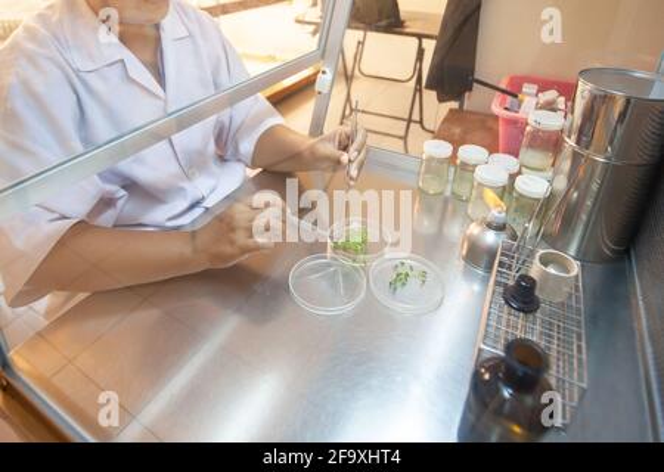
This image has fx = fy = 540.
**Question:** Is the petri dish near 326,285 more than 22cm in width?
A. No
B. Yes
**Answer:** A

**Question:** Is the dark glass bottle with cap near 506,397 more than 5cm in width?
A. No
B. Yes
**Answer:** B

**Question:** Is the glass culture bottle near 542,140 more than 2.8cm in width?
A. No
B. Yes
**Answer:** B

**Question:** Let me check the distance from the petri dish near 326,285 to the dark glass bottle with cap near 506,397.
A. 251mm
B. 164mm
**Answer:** A

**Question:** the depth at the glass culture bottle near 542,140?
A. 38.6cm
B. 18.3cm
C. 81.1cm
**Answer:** C

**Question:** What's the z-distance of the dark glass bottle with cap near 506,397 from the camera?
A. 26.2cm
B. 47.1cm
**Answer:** B

